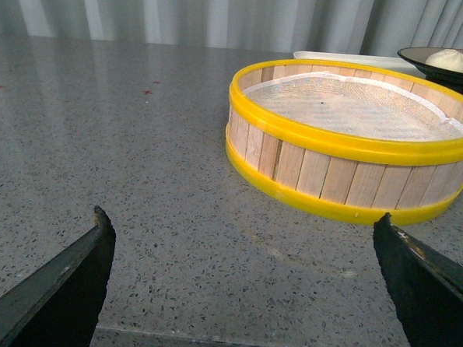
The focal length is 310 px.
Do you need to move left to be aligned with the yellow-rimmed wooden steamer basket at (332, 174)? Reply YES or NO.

NO

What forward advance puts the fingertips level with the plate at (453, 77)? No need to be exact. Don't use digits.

thirty centimetres

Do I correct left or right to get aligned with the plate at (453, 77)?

right

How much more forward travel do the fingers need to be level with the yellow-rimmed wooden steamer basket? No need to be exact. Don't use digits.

ten centimetres

